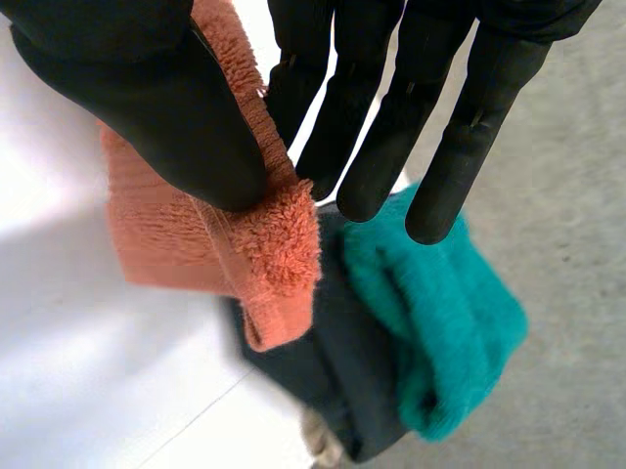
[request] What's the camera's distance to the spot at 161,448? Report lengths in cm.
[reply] 29.6
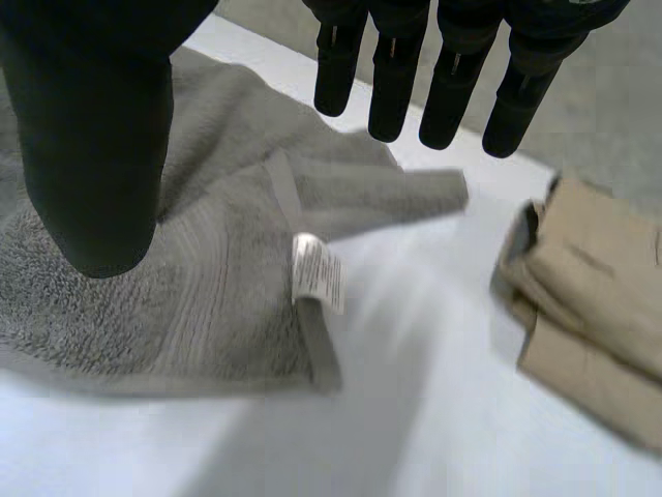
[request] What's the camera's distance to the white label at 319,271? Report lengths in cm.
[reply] 27.3
